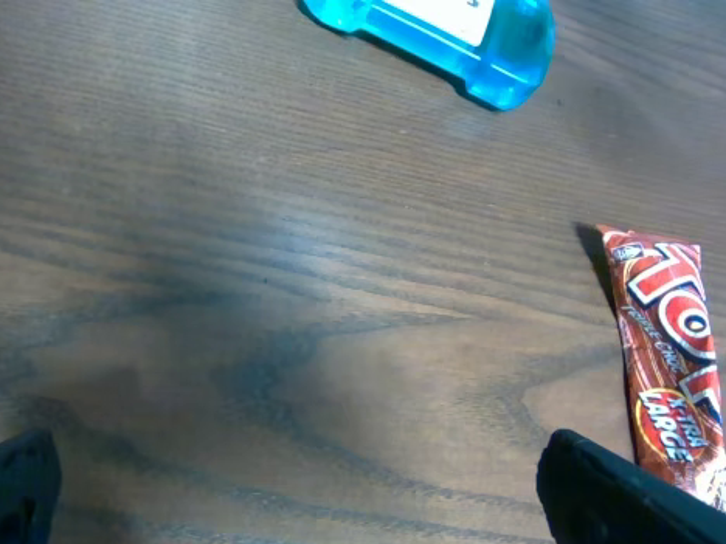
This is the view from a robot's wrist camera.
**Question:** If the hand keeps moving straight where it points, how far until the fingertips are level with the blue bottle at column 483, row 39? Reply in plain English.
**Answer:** The forward distance from the fingertips along the gripper's pointing direction to the blue bottle at column 483, row 39 is 8.1in.

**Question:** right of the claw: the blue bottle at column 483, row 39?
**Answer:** yes

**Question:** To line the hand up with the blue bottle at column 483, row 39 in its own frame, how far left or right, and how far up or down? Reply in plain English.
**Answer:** Aligning the claw with the blue bottle at column 483, row 39 in the gripper's frame takes 3.7in to the right and 2.8in up.

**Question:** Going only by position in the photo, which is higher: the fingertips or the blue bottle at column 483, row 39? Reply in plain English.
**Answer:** The blue bottle at column 483, row 39 is higher in the photo.

